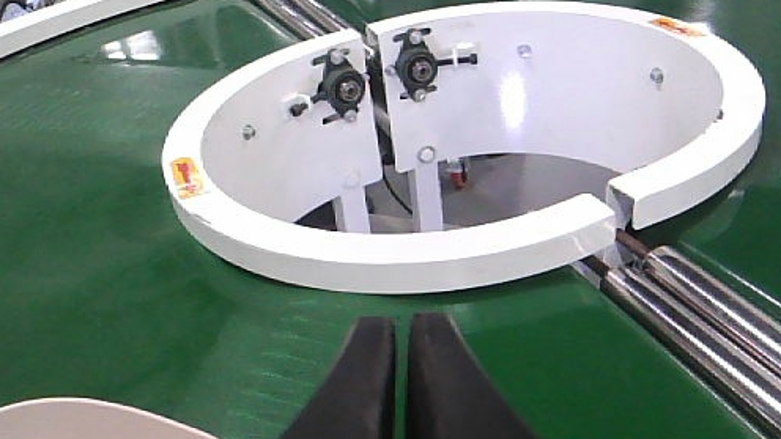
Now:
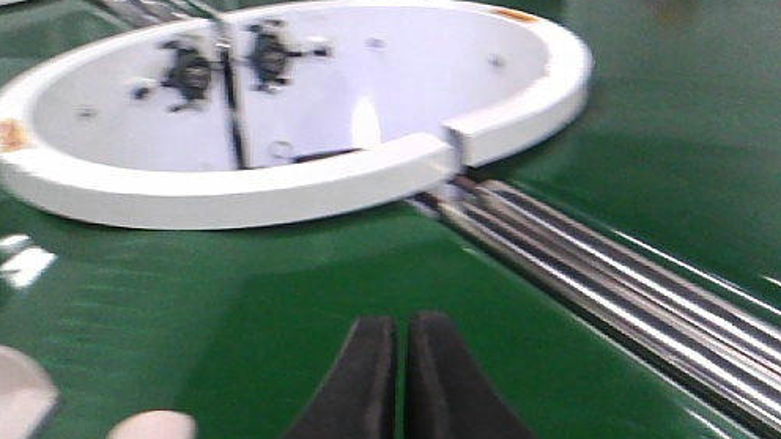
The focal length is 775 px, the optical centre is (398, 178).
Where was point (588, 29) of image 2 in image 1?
[758, 31]
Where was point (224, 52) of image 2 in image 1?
[372, 60]
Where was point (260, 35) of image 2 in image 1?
[408, 44]
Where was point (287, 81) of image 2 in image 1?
[435, 88]
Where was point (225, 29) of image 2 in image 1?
[374, 38]
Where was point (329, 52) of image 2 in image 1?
[477, 59]
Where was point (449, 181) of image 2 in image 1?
[612, 243]
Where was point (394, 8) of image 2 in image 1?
[544, 14]
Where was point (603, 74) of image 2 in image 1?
[780, 102]
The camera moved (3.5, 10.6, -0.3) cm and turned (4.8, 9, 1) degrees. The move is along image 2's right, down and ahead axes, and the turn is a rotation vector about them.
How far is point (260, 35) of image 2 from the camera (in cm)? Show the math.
Match in image 1: (408, 44)
Lens distortion: small
With the camera's turn undone = (408, 44) rotated by (-4.8, -9, -1) degrees = (284, 110)
Parallax in y = 110 - 35 = 75 px
Pixels from centre = 110 - 178 = -68 px
Depth = (focal length · move down - pixels from centre · move ahead) / parallax = (775 · 10.6 - (-68) · (-0.3)) / 75 = (8215 - 20.4) / 75 = 8194.6 / 75 = 109.3 cm
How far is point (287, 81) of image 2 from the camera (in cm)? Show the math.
Match in image 1: (435, 88)
Lens distortion: small
With the camera's turn undone = (435, 88) rotated by (-4.8, -9, -1) degrees = (312, 154)
Parallax in y = 154 - 81 = 73 px
Pixels from centre = 154 - 178 = -24 px
Depth = (focal length · move down - pixels from centre · move ahead) / parallax = (775 · 10.6 - (-24) · (-0.3)) / 73 = (8215 - 7.2) / 73 = 8207.8 / 73 = 112.4 cm
